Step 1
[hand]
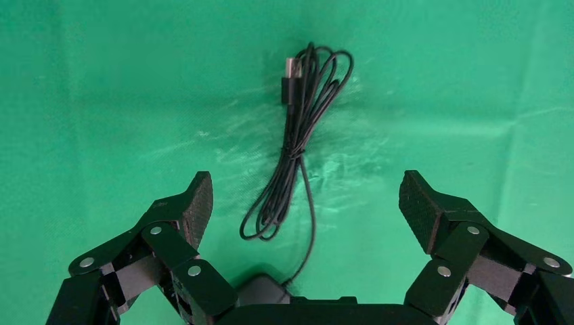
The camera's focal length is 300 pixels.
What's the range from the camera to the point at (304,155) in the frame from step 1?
Roughly 241 millimetres.

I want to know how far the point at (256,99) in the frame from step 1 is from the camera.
Roughly 230 millimetres.

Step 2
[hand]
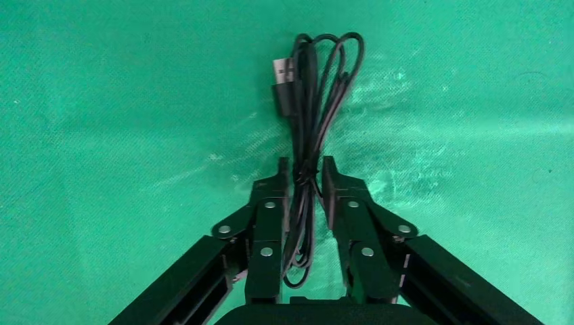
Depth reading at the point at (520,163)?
Roughly 185 millimetres.

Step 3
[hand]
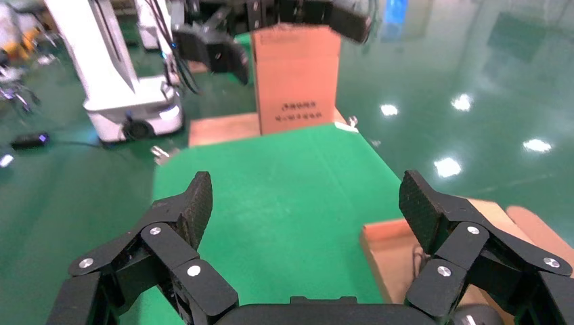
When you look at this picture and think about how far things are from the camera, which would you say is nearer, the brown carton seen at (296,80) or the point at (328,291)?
The point at (328,291).

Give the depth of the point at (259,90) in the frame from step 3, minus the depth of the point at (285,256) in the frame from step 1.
1165 millimetres.

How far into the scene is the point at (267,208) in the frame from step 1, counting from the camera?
Roughly 245 millimetres.

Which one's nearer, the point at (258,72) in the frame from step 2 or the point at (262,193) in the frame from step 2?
The point at (262,193) in the frame from step 2.

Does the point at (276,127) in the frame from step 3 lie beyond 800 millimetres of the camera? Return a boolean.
True

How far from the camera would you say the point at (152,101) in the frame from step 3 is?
Roughly 1936 millimetres.

